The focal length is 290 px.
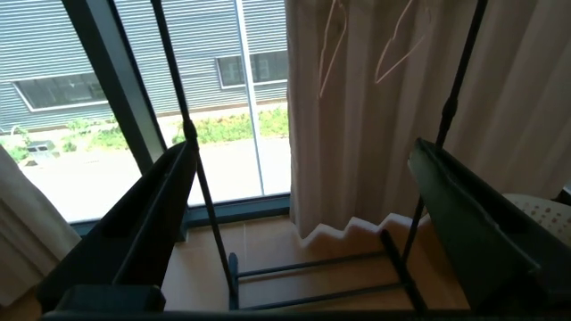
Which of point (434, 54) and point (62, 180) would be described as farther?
point (62, 180)

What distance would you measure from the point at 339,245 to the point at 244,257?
479 millimetres

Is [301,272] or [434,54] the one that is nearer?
[434,54]

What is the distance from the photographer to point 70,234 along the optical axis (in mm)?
1306

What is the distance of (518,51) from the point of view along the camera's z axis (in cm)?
100.1

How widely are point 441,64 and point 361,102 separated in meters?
0.305

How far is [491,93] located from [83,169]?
1.799 metres

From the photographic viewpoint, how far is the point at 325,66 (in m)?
0.980

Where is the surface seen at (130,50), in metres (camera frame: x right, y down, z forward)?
(-0.580, -0.421, 1.104)

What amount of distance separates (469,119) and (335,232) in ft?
2.661

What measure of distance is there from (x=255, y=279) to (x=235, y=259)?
0.456 feet

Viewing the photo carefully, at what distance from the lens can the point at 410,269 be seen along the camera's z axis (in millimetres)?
1340

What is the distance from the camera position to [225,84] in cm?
124.2

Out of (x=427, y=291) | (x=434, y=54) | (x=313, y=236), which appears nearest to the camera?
(x=434, y=54)

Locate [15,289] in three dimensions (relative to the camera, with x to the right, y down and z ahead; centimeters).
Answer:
(-119.2, 57.5, 129.5)

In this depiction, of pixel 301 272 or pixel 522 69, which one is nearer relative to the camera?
pixel 522 69

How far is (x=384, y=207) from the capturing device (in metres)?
1.433

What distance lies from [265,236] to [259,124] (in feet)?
1.928

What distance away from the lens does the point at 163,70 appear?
1.183 m

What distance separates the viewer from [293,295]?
1274 mm

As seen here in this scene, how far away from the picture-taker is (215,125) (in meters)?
1.362

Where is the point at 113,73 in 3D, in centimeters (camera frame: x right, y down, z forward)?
(-56.6, -29.2, 97.0)

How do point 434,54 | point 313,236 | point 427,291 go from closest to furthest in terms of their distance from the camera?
point 434,54 → point 427,291 → point 313,236
